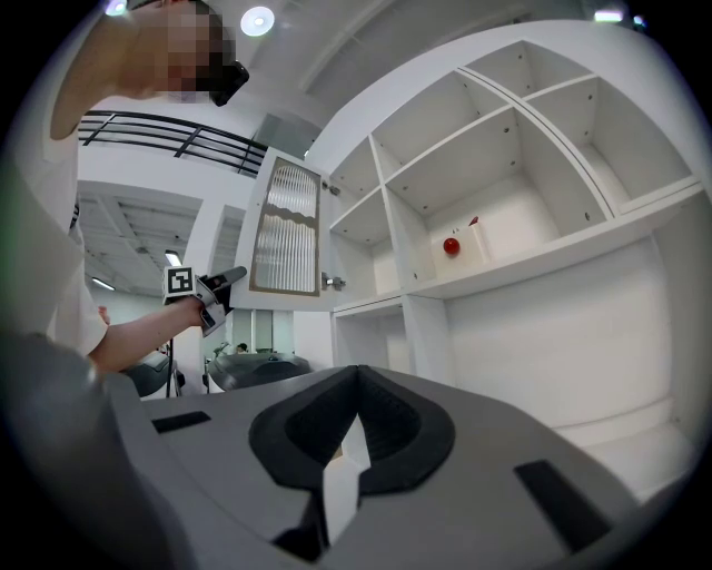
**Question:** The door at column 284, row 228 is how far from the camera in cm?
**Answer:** 51.0

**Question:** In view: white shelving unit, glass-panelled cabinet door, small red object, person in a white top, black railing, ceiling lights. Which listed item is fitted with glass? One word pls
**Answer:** Door

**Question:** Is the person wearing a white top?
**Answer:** Yes, the person's top is white.

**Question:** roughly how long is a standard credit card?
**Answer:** A standard credit card is about 8.6 cm long.

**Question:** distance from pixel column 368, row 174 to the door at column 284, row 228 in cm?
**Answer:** 50.2

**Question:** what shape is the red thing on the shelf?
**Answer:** It's round, like a small ball.

